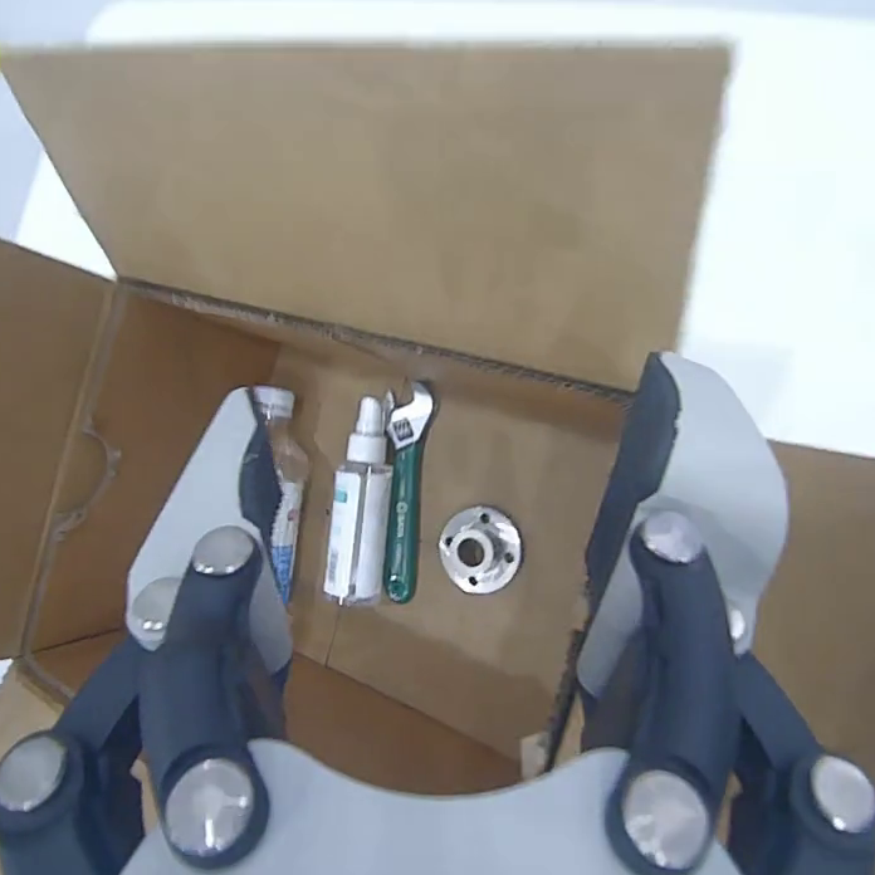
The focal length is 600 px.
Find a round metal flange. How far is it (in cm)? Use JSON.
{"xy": [480, 547], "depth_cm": 41.0}
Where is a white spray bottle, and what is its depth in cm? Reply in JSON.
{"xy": [356, 513], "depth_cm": 40.7}
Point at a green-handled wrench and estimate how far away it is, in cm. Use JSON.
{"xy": [404, 499], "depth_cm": 42.6}
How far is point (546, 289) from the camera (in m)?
0.215
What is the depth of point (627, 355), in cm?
22.0
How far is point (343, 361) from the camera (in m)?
0.454
